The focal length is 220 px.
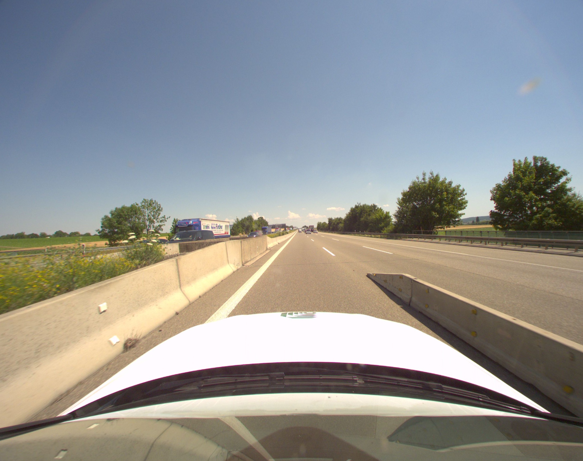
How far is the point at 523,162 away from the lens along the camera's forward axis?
23399mm

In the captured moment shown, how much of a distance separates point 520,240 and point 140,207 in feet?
149

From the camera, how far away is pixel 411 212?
33654 millimetres

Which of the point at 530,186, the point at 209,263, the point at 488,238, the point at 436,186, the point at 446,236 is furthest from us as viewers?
the point at 436,186

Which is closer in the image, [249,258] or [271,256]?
[249,258]

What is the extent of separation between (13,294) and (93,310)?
728 millimetres

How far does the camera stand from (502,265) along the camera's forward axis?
863 cm

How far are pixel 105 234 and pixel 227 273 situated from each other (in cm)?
3422

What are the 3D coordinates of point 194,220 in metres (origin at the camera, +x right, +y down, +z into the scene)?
(-15.04, -1.36, 32.38)

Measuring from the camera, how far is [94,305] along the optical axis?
8.66 ft

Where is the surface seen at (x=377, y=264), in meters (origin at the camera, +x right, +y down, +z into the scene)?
(3.60, 1.52, 9.52)

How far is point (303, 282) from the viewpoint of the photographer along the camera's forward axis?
21.0ft

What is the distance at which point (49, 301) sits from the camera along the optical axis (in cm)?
262

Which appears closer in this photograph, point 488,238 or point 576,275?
point 576,275

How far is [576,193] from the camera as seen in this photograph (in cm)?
2428

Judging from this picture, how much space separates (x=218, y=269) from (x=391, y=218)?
45.3 metres

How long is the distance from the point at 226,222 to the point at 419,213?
111ft

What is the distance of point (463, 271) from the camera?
767 centimetres

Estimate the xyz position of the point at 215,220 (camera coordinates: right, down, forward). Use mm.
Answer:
(-13926, -1510, 37743)

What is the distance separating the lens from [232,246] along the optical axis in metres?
8.61

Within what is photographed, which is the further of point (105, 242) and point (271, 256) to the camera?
point (105, 242)

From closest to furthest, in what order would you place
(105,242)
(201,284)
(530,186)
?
(201,284)
(530,186)
(105,242)

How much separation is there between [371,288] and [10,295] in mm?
6199
